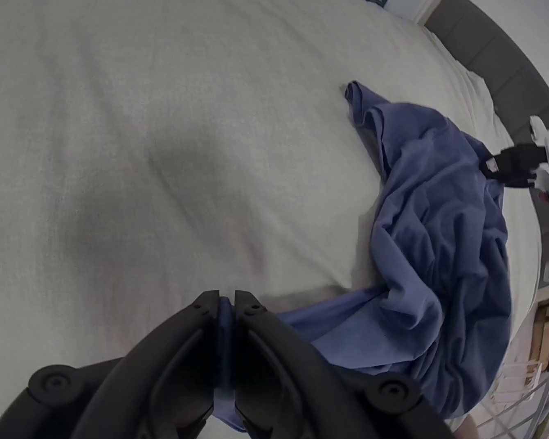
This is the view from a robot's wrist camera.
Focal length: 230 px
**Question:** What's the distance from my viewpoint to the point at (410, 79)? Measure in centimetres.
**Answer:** 31.3 cm

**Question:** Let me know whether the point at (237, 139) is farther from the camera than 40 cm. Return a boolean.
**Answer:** False

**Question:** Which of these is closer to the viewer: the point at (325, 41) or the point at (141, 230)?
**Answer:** The point at (141, 230)

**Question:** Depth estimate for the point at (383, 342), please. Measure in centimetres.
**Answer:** 15.2 cm

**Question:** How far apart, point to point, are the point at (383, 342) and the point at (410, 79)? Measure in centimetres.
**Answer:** 39.4 cm

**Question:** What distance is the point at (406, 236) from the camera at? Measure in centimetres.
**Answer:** 18.2 cm

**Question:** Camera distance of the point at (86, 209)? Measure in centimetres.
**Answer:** 10.6 cm

